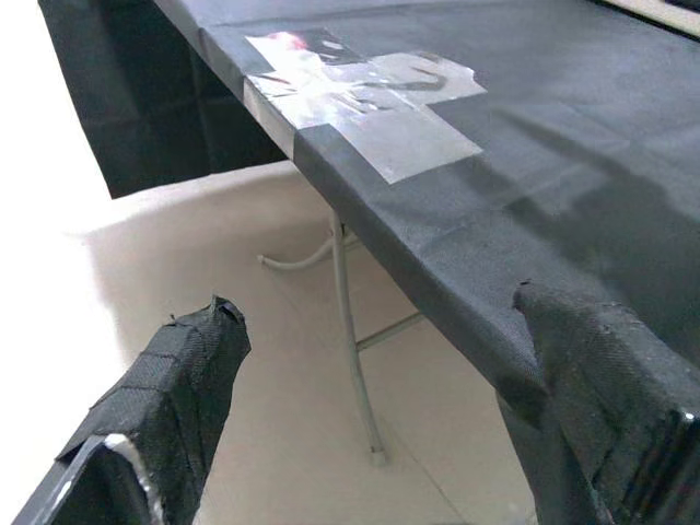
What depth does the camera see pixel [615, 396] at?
The camera sees pixel [615, 396] at a depth of 69 mm.
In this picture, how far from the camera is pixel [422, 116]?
The distance between the lens and pixel [422, 116] is 258 mm.
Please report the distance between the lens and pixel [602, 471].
Looking through the camera, pixel [602, 471] is about 72 mm away.
